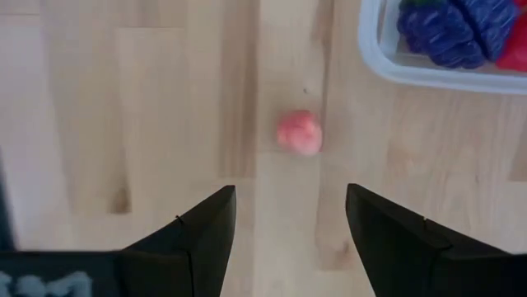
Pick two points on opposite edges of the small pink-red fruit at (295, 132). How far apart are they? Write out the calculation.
True size ≈ 2.8 cm
Edges: (277, 132), (322, 132)
Size in pixels = 322 − 277 = 45 px
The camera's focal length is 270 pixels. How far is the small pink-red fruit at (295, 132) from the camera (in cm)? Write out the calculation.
Distance = focal length × true size / size in pixels = 270 × 2.8 / 45 = 16.8 cm
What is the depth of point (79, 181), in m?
0.195
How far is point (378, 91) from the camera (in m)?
0.179
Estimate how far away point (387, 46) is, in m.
0.173
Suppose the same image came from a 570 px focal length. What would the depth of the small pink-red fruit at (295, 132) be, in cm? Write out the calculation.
Distance = focal length × true size / size in pixels = 570 × 2.8 / 45 = 35.5 cm
